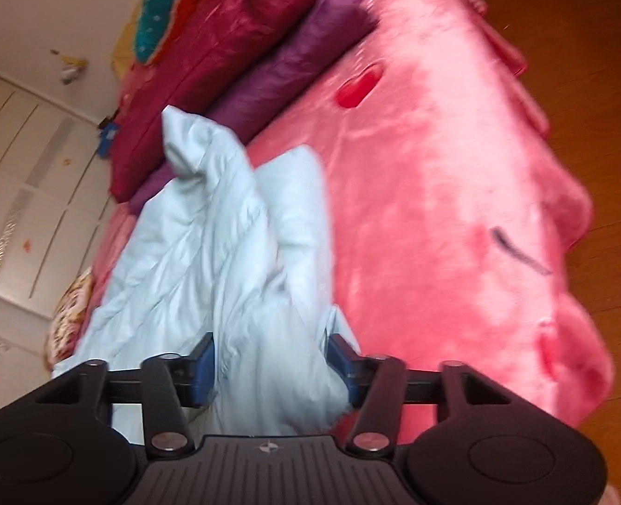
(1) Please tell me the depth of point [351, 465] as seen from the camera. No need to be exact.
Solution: About 5 centimetres.
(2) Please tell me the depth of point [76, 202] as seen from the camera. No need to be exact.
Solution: About 215 centimetres.
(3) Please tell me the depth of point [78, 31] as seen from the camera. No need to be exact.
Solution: About 153 centimetres.
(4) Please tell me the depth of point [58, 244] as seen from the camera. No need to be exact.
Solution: About 200 centimetres.
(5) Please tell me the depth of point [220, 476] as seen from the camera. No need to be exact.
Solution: About 5 centimetres.
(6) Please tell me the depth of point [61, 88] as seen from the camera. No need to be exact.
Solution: About 197 centimetres.
